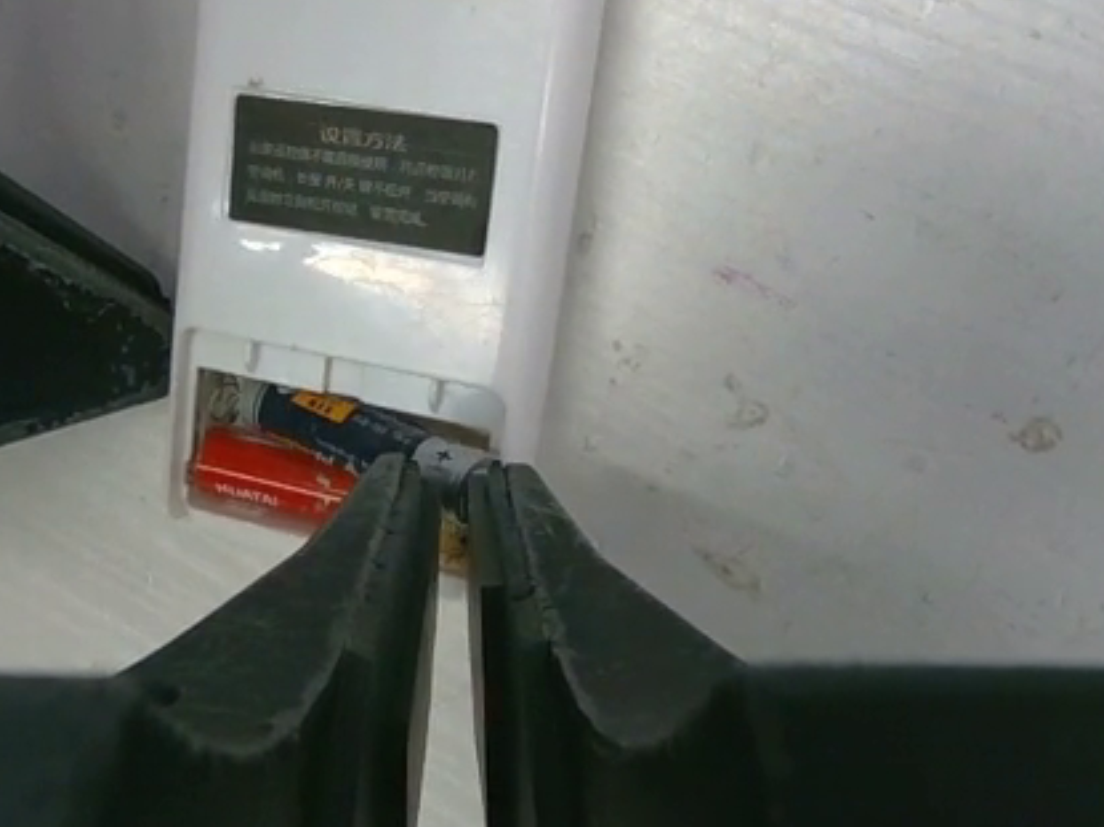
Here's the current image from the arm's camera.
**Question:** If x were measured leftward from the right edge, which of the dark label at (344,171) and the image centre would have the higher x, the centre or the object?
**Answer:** the object

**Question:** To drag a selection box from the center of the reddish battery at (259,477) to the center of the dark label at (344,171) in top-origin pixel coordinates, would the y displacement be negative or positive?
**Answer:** negative

